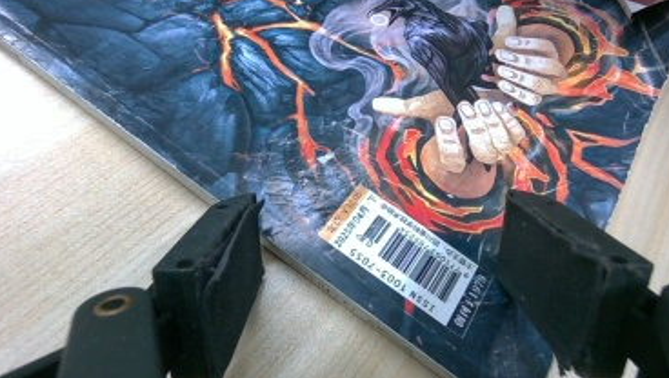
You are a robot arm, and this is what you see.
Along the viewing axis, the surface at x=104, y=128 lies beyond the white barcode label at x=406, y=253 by 3 centimeters.
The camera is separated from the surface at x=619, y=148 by 13 centimeters.
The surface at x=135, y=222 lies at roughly 11 centimeters from the camera.
